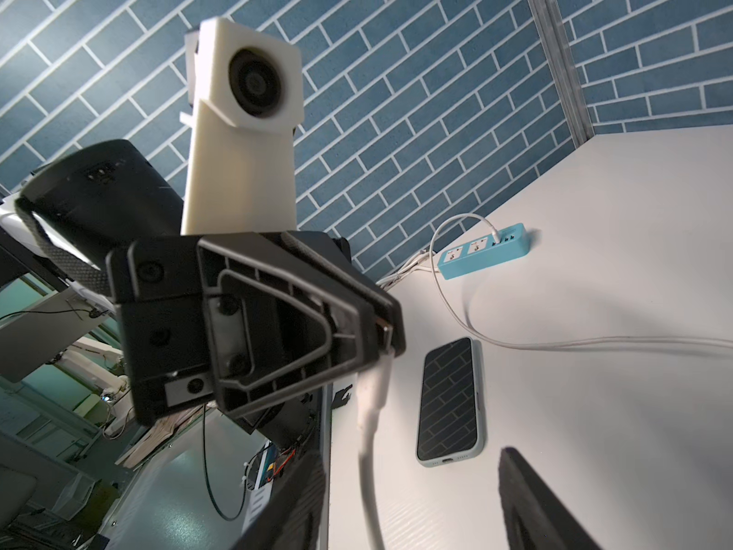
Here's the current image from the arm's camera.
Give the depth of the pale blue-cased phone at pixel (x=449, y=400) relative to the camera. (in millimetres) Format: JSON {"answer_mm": 342}
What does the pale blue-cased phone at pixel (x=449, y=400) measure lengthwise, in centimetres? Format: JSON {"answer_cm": 14.1}
